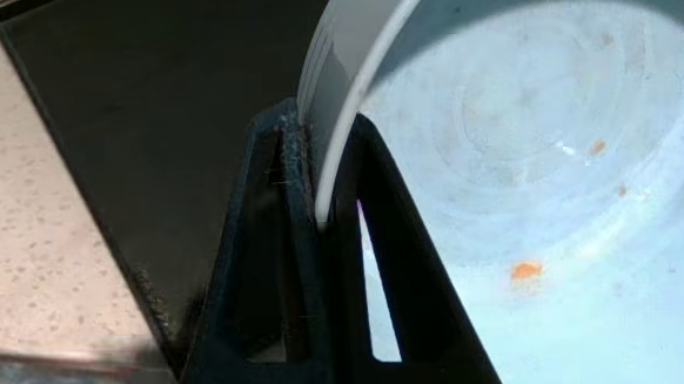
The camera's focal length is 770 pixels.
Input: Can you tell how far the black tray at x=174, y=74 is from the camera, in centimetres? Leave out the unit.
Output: 41.6
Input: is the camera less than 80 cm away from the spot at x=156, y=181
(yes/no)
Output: Yes
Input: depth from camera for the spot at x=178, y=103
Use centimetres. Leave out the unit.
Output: 41.1
